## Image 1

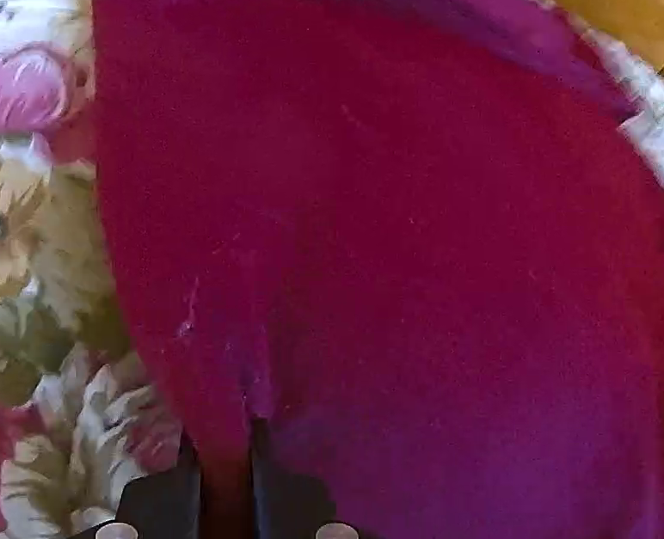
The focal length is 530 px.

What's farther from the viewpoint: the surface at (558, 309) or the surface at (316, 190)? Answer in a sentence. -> Out of the surface at (558, 309) and the surface at (316, 190), the one further from the camera is the surface at (558, 309).
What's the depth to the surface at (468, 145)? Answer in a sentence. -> By my estimate, the surface at (468, 145) is 9.4 inches from the camera.
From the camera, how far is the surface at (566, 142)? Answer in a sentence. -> From where the picture was taken, the surface at (566, 142) is about 11.9 inches away.
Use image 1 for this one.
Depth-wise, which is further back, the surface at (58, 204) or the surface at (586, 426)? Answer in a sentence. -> When the surface at (58, 204) and the surface at (586, 426) are compared by camera distance, the farther is the surface at (586, 426).
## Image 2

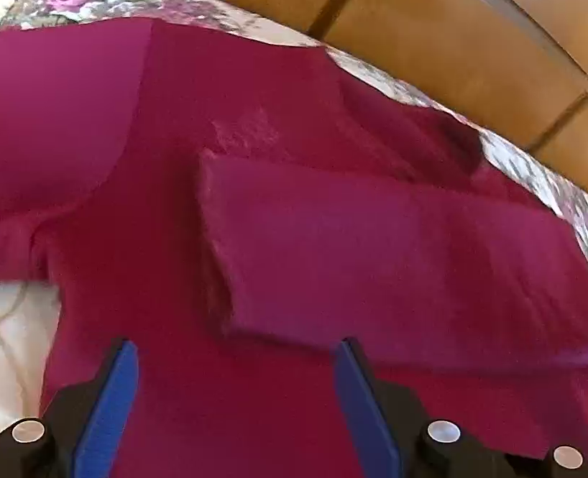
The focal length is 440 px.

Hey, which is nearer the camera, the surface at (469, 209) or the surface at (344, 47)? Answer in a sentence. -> Between the surface at (469, 209) and the surface at (344, 47), the one that comes first in depth is the surface at (469, 209).
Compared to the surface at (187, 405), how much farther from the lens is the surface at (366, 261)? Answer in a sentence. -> Measured from the camera, the surface at (366, 261) sits behind the surface at (187, 405) by 2.7 inches.
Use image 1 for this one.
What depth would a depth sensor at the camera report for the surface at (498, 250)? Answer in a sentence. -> The distance from the camera to the surface at (498, 250) is 8.0 inches.
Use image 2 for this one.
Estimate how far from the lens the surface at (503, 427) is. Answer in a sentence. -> The distance from the camera to the surface at (503, 427) is 8.3 inches.
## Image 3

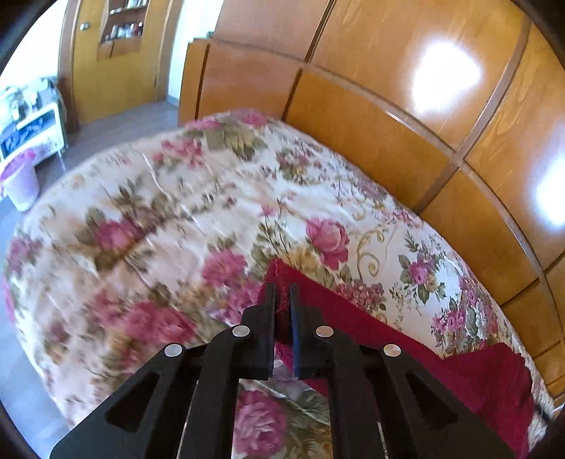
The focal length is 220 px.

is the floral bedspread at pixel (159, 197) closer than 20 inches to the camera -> Yes.
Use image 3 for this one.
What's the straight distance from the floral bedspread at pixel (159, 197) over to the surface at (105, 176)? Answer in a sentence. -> The 3D distance between the floral bedspread at pixel (159, 197) and the surface at (105, 176) comes to 2.7 inches.
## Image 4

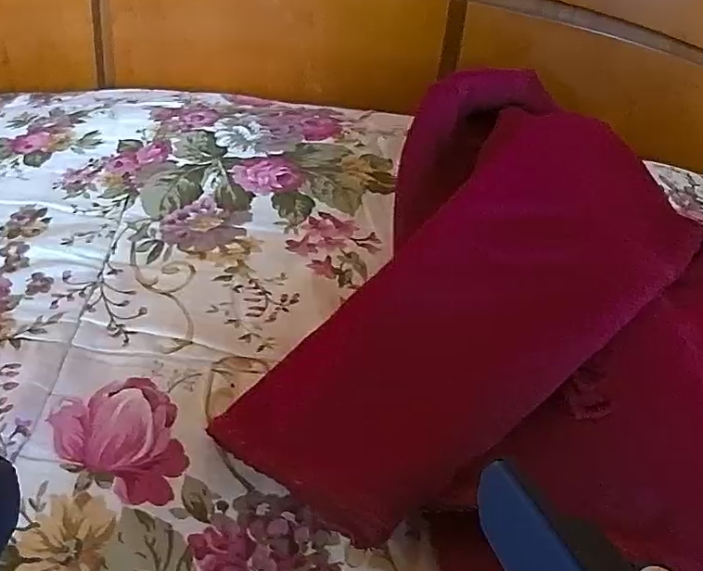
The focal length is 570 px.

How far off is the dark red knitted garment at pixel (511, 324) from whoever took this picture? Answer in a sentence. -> The dark red knitted garment at pixel (511, 324) lies at roughly 9.0 inches from the camera.
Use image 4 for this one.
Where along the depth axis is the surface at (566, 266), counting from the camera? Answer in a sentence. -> The surface at (566, 266) is at a depth of 10.3 inches.
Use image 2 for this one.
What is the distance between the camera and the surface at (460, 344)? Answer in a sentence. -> From the lens, the surface at (460, 344) is about 8.7 inches away.
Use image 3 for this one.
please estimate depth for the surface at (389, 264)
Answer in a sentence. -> The surface at (389, 264) appears at a camera distance of 9.7 inches.
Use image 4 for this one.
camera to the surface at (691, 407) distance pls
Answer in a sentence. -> The distance from the camera to the surface at (691, 407) is 8.3 inches.
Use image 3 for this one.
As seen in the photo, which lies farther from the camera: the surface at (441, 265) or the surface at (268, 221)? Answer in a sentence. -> Depth comparison of the surface at (441, 265) and the surface at (268, 221): the farther is the surface at (441, 265).
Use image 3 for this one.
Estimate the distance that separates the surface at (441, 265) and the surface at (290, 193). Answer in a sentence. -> The distance separating the surface at (441, 265) and the surface at (290, 193) is roughly 10.2 inches.
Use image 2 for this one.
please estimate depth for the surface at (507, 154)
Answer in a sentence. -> The estimated depth of the surface at (507, 154) from the camera is 17.9 inches.
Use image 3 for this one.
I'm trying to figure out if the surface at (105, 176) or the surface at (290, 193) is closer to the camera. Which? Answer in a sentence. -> Comparing the surface at (105, 176) with the surface at (290, 193), the nearer to the camera is the surface at (105, 176).
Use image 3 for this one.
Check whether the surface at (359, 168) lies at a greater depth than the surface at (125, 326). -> Yes.
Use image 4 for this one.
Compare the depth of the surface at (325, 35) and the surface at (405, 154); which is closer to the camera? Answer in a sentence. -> The surface at (325, 35) and the surface at (405, 154) differ in depth, and the closer of them is the surface at (405, 154).
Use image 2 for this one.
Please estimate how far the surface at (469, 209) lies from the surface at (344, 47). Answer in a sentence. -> The Euclidean distance from the surface at (469, 209) to the surface at (344, 47) measures 10.9 inches.
